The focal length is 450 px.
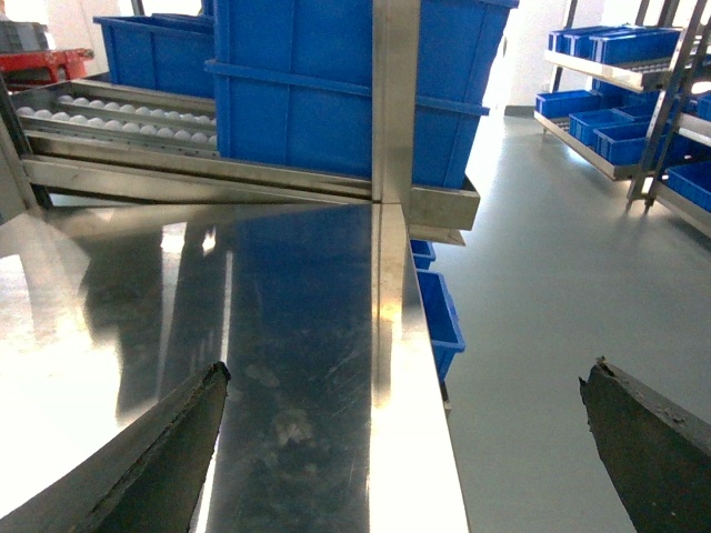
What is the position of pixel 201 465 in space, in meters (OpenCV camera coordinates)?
(-0.033, 0.039, 0.091)

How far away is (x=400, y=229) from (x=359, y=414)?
36.6 centimetres

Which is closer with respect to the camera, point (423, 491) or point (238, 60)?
point (423, 491)

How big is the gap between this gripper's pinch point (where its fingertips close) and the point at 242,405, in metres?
0.300

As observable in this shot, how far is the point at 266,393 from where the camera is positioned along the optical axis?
38.0 centimetres

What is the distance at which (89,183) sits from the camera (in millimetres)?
751

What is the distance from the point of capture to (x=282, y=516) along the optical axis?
0.286 metres

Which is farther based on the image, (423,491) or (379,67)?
(379,67)

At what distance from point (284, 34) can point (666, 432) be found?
2.551 ft

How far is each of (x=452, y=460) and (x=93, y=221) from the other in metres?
0.655

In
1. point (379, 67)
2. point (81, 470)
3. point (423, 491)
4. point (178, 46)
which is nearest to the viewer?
point (81, 470)

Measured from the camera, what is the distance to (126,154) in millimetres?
767

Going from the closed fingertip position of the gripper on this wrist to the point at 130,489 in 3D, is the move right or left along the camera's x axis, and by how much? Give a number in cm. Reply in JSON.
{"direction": "left", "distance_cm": 4.5}

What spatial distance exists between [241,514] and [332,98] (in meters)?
0.652

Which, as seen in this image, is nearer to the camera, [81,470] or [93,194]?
[81,470]

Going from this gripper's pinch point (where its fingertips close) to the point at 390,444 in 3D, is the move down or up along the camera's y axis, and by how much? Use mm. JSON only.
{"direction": "down", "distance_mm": 104}

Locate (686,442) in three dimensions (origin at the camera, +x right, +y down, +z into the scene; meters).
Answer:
(0.052, 0.026, 0.070)

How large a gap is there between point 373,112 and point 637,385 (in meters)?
0.654

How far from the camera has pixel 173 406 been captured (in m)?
0.085

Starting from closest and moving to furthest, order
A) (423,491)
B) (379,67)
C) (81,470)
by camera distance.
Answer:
(81,470) < (423,491) < (379,67)

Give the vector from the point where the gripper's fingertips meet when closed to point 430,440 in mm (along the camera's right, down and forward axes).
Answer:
(44, 102, 237)

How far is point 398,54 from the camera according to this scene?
2.071 ft

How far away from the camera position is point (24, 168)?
730 mm

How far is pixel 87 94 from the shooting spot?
3.697 feet

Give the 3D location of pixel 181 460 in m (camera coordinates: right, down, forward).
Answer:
(-0.034, 0.035, 0.084)

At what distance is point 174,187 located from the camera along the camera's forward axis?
2.495ft

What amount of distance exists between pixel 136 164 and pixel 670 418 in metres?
0.858
